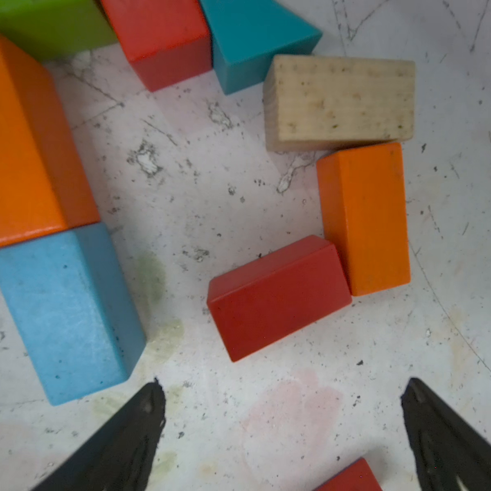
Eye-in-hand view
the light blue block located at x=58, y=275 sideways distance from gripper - left: 7.9 centimeters
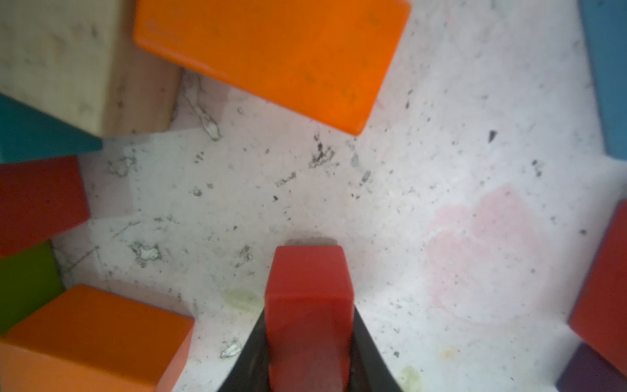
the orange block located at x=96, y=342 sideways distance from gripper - left: 8.6 centimeters
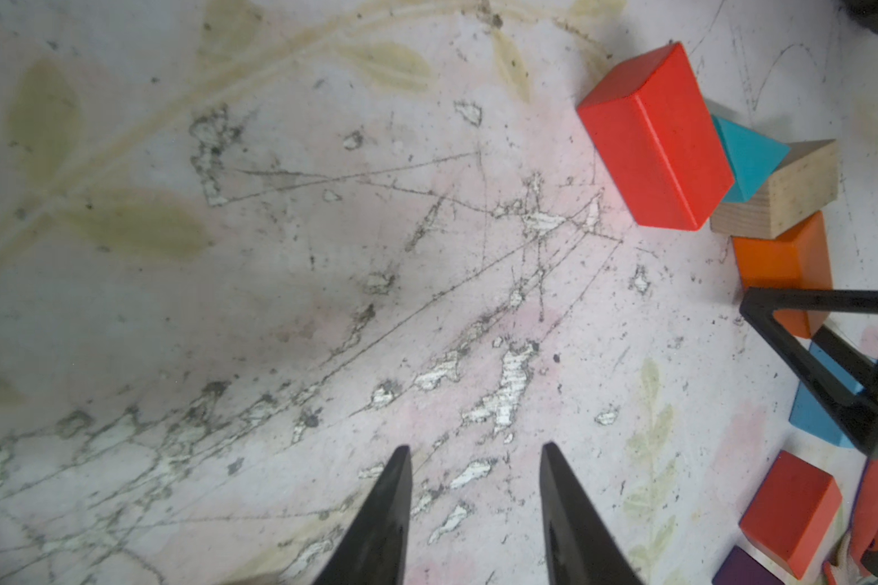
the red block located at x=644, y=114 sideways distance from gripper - right: 5.6 centimeters
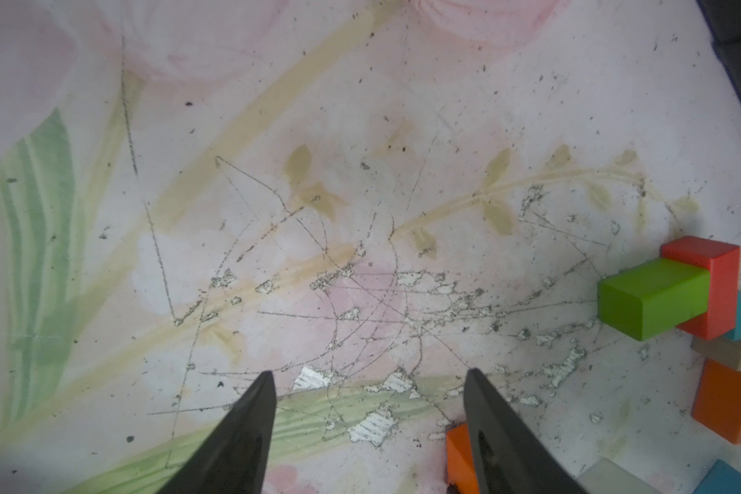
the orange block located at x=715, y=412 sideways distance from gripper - right: 29.4 centimeters
